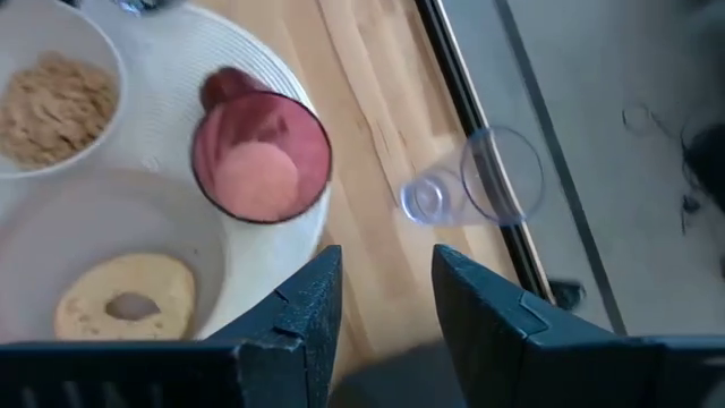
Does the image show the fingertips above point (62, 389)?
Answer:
yes
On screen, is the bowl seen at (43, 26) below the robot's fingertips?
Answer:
no
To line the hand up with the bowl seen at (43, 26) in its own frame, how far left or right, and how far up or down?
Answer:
left 29.3 cm, then up 9.1 cm
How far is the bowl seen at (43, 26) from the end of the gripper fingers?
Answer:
40.1 cm
